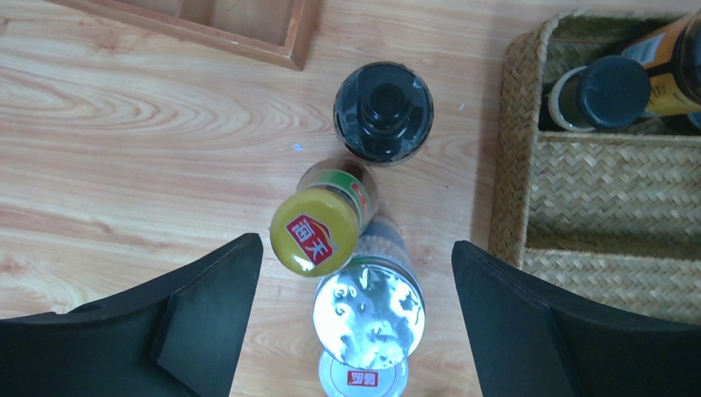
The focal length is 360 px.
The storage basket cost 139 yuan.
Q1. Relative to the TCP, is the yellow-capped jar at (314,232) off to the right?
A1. no

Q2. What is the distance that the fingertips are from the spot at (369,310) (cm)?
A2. About 4cm.

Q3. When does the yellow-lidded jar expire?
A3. Can't tell from the photo

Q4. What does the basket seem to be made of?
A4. Woven straw or similar plant fibre

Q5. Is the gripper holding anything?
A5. No, it doesn't appear to be

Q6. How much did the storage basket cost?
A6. 139 yuan

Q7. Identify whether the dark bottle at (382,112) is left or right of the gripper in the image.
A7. Going by the photo, right.

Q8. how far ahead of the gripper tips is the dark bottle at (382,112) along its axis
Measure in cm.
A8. That'd be 8cm.

